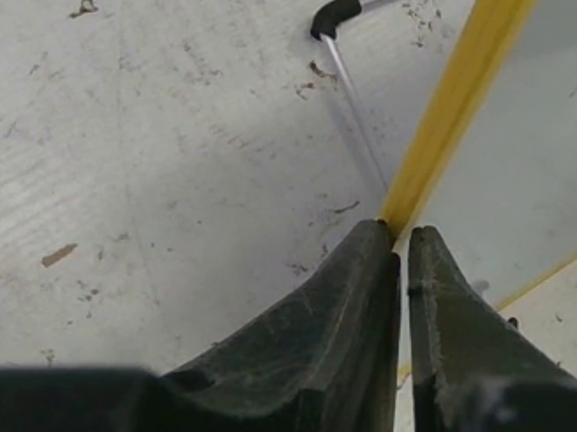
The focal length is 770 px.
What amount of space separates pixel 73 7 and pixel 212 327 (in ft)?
0.424

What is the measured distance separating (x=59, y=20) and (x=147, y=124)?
49 mm

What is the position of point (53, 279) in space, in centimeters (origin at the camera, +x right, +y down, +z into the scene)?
(-7.8, 2.1, 28.2)

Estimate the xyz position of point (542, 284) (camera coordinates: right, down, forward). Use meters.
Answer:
(0.124, 0.034, 0.361)

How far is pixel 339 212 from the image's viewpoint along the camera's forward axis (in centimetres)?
32.4

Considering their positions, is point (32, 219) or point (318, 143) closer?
point (32, 219)

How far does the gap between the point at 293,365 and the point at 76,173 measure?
22.2 centimetres

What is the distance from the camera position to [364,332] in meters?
0.101

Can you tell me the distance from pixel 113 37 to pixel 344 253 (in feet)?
0.669

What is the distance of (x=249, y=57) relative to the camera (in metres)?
0.317

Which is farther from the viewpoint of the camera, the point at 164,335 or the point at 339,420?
the point at 164,335

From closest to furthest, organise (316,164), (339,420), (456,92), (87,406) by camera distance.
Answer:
(87,406), (339,420), (456,92), (316,164)

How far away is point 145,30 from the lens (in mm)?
303

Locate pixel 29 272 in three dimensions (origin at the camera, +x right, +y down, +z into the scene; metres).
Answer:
(-0.086, 0.018, 0.280)

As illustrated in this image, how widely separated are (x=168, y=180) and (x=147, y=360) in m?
0.066

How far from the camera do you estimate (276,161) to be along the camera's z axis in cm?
31.6

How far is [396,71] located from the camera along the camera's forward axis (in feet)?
1.120

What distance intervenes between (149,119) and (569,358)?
22.5 centimetres

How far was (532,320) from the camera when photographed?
0.356 m

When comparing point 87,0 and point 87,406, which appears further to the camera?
point 87,0

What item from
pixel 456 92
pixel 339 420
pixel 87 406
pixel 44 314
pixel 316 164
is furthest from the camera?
pixel 316 164

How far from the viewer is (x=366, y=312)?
102 mm

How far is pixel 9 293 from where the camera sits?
277mm
